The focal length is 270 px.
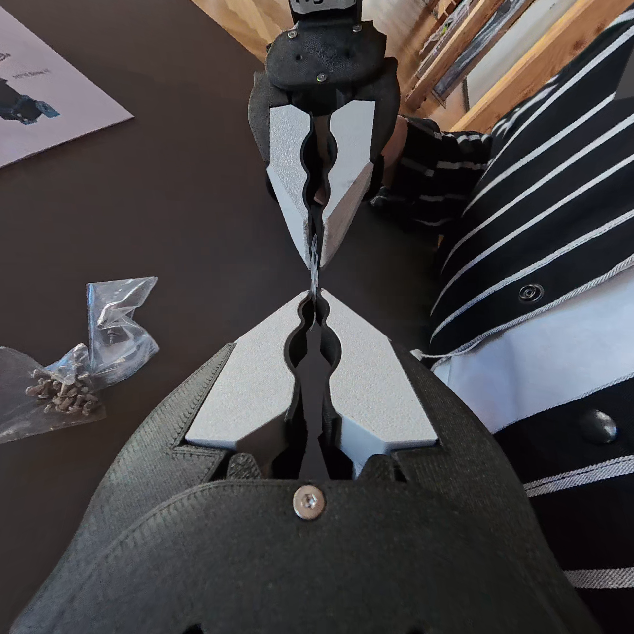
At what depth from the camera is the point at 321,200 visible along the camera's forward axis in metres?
0.214

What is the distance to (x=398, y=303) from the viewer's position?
279mm

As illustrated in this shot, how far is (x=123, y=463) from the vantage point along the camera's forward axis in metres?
0.060

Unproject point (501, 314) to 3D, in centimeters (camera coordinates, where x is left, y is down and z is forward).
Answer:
(-14.1, -0.2, 20.4)

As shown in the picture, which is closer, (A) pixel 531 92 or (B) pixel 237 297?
(B) pixel 237 297

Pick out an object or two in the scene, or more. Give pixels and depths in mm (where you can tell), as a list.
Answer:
- thin clear plastic strip [314,274]
- desk [171,223]: 183 mm

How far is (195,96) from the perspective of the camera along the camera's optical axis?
0.236m

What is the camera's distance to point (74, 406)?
0.398 ft

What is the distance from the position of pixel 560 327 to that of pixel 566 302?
0.016 metres

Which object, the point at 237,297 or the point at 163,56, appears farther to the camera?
the point at 163,56

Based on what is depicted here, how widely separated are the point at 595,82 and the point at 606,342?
0.608 feet

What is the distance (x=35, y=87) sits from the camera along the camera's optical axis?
0.169m

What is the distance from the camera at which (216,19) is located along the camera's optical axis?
7.130ft

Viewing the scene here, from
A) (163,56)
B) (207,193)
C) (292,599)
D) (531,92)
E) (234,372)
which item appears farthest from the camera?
(531,92)

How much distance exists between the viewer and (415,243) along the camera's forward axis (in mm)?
342

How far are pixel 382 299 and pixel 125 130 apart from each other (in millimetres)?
246

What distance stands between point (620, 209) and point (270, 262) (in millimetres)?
226

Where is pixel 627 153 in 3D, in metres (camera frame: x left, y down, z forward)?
(-0.189, -0.100, 0.162)
